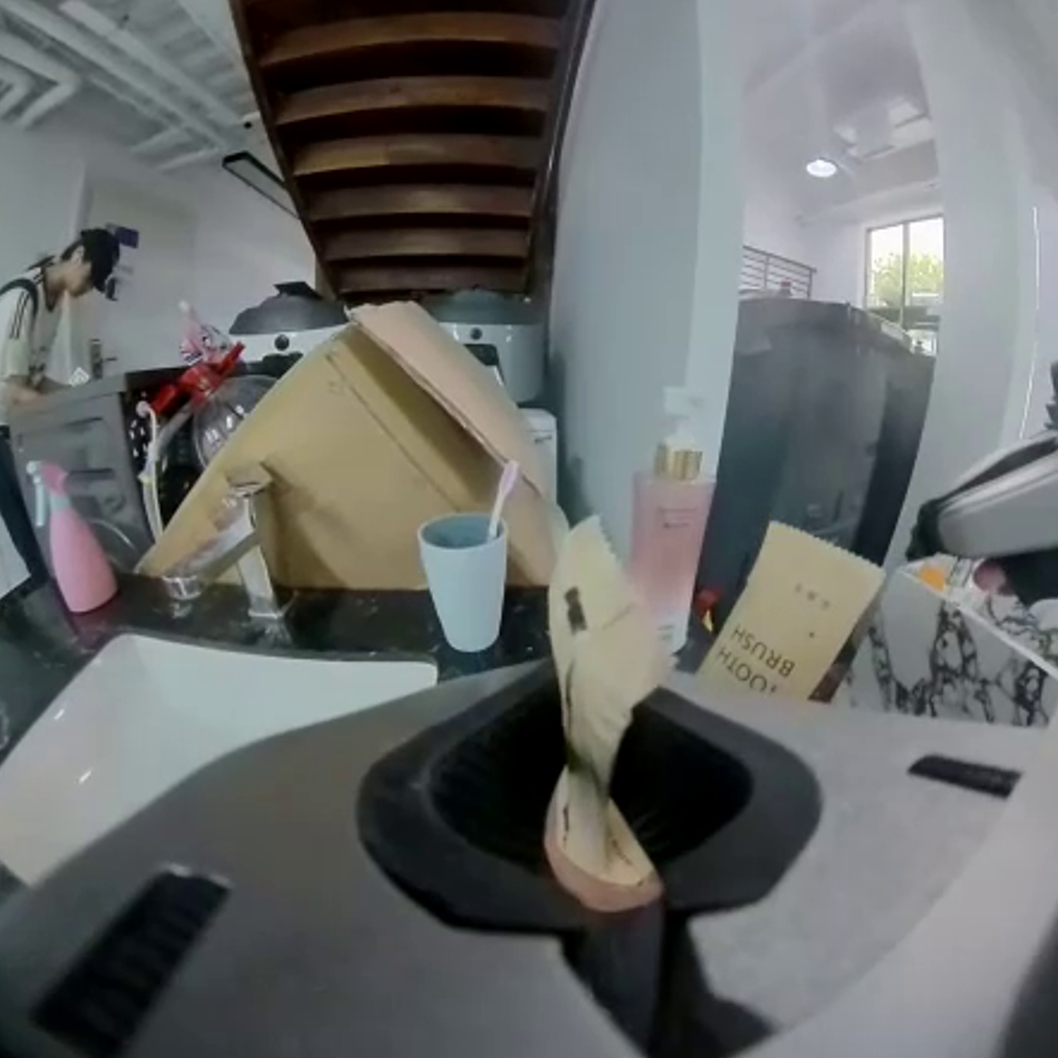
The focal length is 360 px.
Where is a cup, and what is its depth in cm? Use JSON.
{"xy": [466, 567], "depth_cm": 29.8}
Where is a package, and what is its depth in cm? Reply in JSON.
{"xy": [385, 431], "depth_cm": 32.4}
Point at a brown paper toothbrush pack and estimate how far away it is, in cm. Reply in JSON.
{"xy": [810, 593], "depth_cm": 12.1}
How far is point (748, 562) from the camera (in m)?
0.87
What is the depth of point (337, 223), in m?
1.54
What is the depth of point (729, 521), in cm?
87.5
